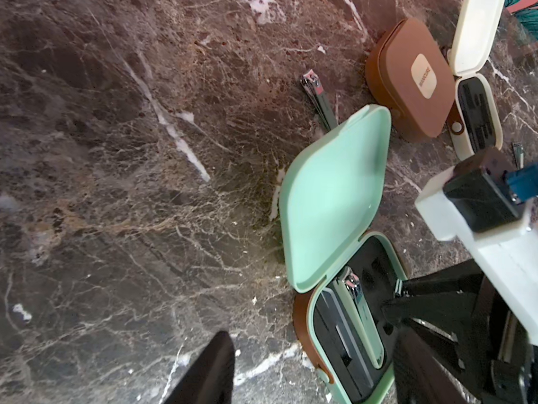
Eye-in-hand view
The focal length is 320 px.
To slip past the brown case located at (406, 69) without contact, should the gripper travel along the right or left part of the frame? Answer: left
Would the horizontal pixel coordinate of the centre be smaller than that of the brown case located at (406, 69)? Answer: yes
